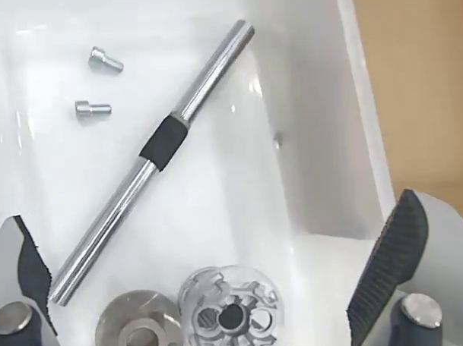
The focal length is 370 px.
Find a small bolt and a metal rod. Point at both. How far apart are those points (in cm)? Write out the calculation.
Small bolt: at (98, 58), depth ≈ 24.4 cm
Metal rod: at (115, 212), depth ≈ 23.8 cm
Gap in the image plane ≈ 10.3 cm
Depth gap = 24.4 - 23.8 = 0.6 cm
Distance = √(gap in the image plane² + depth gap²) = √(10.3² + 0.6²) = 10.3 cm
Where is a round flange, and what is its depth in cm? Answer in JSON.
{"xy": [138, 331], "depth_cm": 22.9}
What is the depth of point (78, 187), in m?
0.24
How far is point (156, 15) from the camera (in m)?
0.26
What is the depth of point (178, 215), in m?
0.25
